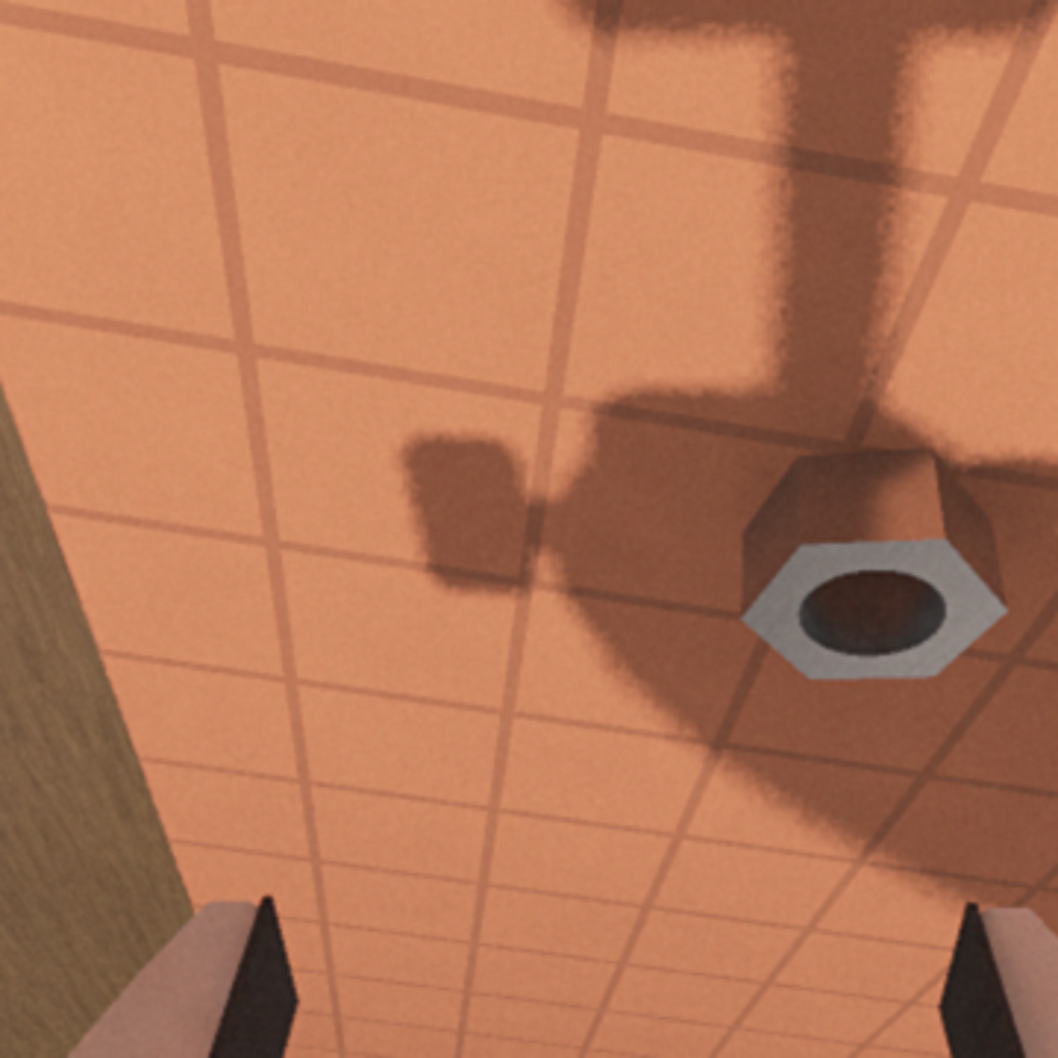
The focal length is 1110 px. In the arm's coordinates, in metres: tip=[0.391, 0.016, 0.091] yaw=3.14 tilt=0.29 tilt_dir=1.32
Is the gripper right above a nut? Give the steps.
Nut: pixel (871, 530)
Going straight down, the gripper lands at: (672, 292)
Error right in the picture ≈ 0.034 m
Error up in the picture ≈ -0.031 m
Picture right, in the arm's axes = (cos(yaw), sin(yaw)) = (cos(3.14), sin(3.14)) = (-1.000, 0.002)
Picture up, in the arm's axes = (-sin(yaw), cos(yaw)) = (-0.002, -1.000)
Move = error right × picture right + error up × picture up = 0.034 × (-1.000, 0.002) + (-0.031) × (-0.002, -1.000) = (-0.034, 0.031) m
Target = tip + move = (0.391, 0.016) + (-0.034, 0.031) = (0.357, 0.047) m
Distance to move = √((-0.034)² + 0.031²) = 0.046 m
Lined up (within 0.02 m)? 0.046 ≥ 0.02, so no
